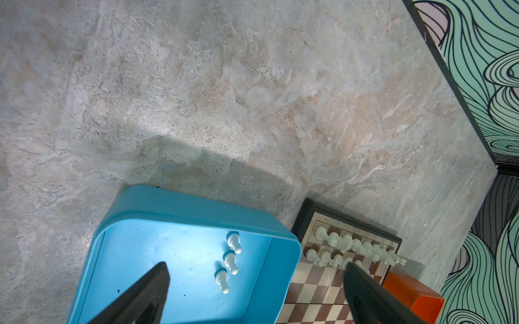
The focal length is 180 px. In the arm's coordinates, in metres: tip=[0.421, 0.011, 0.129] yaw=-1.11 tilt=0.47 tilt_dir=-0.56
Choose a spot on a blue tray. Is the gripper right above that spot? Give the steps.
Blue tray: at (196, 202)
Going straight down, the gripper lands at: (209, 191)
Offset right in the picture ≈ -0.016 m
Offset up in the picture ≈ -0.001 m
Picture right, in the arm's axes = (cos(yaw), sin(yaw)) = (cos(-1.11), sin(-1.11)) = (0.445, -0.896)
Picture up, in the arm's axes = (-sin(yaw), cos(yaw)) = (0.896, 0.445)
Move = offset right * picture right + offset up * picture up = -0.016 * (0.445, -0.896) + (-0.001) * (0.896, 0.445) = (-0.008, 0.014) m
Target = tip + move = (0.421, 0.011) + (-0.008, 0.014) = (0.413, 0.025) m
Length of the move = sqrt((-0.008)^2 + 0.014^2) = 0.016 m
Lined up (within 0.02 m)? 0.016 < 0.02, so yes
